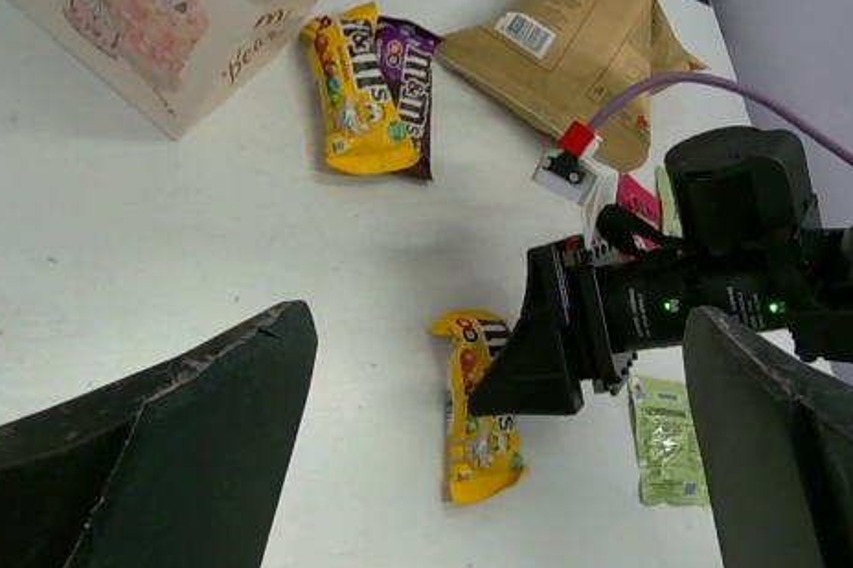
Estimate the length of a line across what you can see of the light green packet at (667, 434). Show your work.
True span ≈ 10.0 cm
Opposite edges: (662, 382), (675, 504)
Span in the image = sqrt((675 - 662)^2 + (504 - 382)^2) = 123 px
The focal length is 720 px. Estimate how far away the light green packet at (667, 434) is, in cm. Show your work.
Depth = focal length * true span / span in the image = 720 * 10.0 / 123 = 58.5 cm
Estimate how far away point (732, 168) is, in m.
0.37
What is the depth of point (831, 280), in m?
0.37
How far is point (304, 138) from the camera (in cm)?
49.1
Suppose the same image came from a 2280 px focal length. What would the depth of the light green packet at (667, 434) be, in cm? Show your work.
Depth = focal length * true span / span in the image = 2280 * 10.0 / 123 = 185.4 cm
